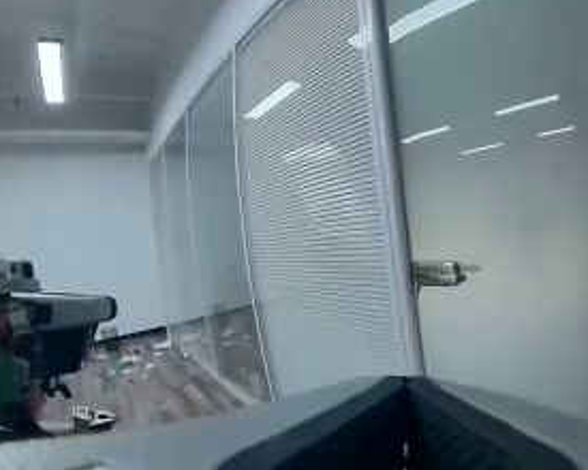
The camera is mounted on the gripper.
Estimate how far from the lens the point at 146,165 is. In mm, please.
4489 millimeters
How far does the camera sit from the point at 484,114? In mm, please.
661 millimeters
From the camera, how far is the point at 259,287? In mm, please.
1761 millimeters
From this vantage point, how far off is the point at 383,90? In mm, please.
902 millimeters
